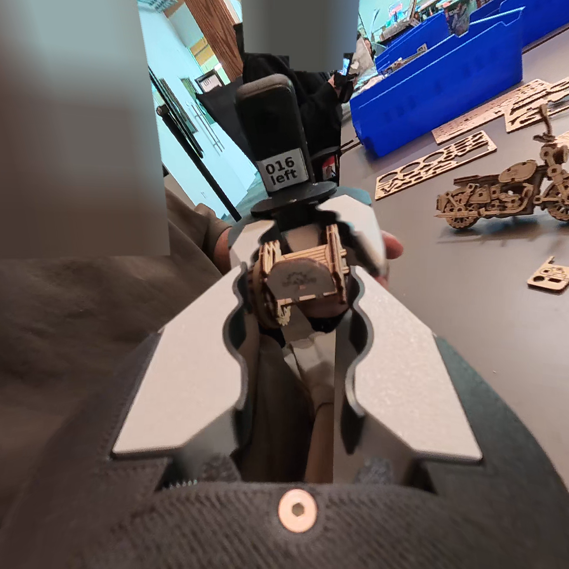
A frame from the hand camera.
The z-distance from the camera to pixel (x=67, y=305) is 0.215 m.
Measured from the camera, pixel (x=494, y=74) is 0.533 m away.
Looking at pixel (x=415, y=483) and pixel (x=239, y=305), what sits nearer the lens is pixel (x=415, y=483).
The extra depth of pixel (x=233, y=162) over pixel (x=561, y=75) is 4.355 m.
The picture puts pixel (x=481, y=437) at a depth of 0.062 m.
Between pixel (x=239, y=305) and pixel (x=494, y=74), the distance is 0.679 m.
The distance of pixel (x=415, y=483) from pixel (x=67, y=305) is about 0.230 m.
